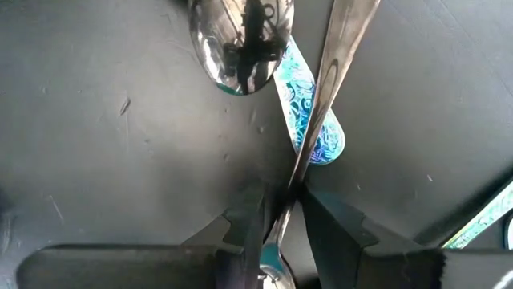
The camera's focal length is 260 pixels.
### Please state the horizontal and vertical adjustment that aligns the gripper's axis with the silver spoon @ (225,40). (Unit: mm) Format: JSON Count right and up as positive.
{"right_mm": -23, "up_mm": 60}

### Along the gripper's pointing direction, how far is the fingertip plane from the silver spoon @ (225,40), in mm? Format: JSON
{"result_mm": 12}

